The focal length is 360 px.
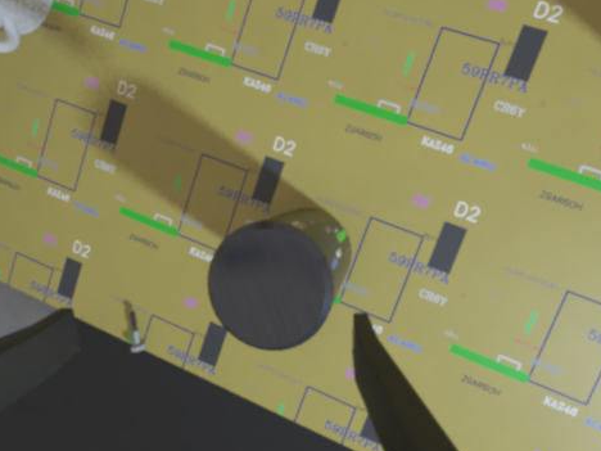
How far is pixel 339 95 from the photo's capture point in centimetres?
28.4

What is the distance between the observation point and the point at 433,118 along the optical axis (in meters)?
0.269

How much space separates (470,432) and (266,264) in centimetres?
23.4

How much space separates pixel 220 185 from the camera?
31.9 cm

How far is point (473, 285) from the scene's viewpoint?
0.912ft

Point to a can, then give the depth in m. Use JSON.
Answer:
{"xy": [279, 278], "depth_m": 0.199}

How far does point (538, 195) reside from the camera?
258 millimetres

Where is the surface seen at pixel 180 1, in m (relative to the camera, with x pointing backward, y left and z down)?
(-0.307, 0.105, -0.197)

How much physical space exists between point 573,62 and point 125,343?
1.016 m

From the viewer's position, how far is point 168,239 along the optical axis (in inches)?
13.30

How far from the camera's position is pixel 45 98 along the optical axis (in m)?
0.351

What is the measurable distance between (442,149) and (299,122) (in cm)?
11.8

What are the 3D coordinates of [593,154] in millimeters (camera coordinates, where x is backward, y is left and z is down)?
(-245, -217, -52)

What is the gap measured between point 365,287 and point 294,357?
0.295 feet

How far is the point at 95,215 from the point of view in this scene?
0.353m

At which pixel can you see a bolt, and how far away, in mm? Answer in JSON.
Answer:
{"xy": [135, 333], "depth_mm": 349}
